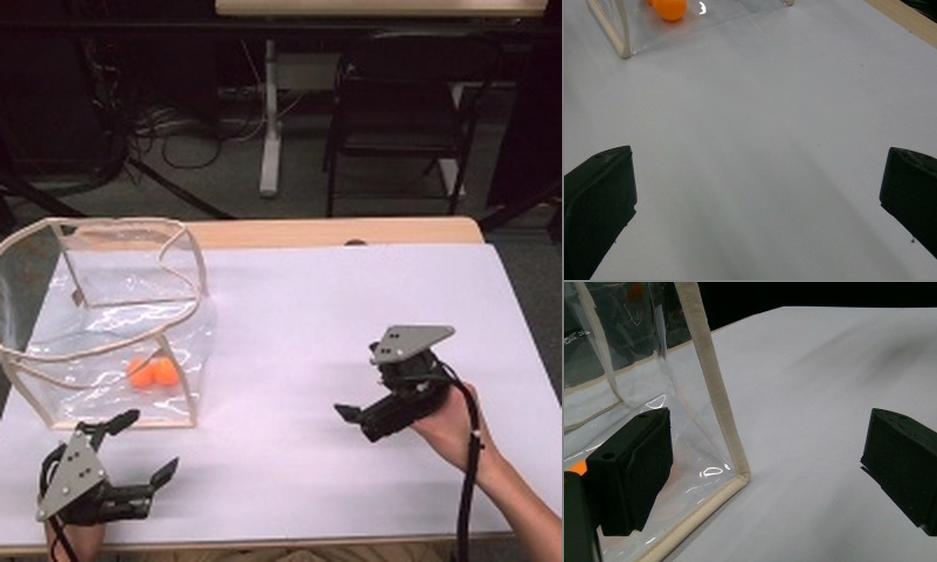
For the spot at (x=794, y=193) versus the spot at (x=927, y=243), closer to the camera is the spot at (x=927, y=243).
The estimated depth of the spot at (x=918, y=70) from the camera is thirty-one centimetres.
Measured from the camera, the farther of the spot at (x=842, y=18) and the spot at (x=614, y=71) is the spot at (x=842, y=18).
